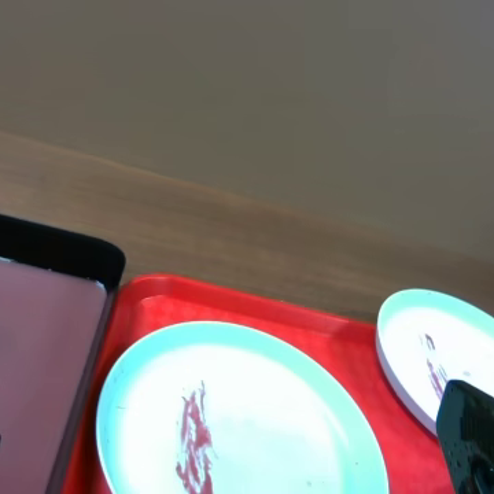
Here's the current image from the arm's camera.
Is the gripper's fingertip position past the plate @ [231, 417] after moving 7 centimeters forward?
=> No
Which vertical image direction gets the gripper lined up with the plate @ [231, 417]?
=> Down
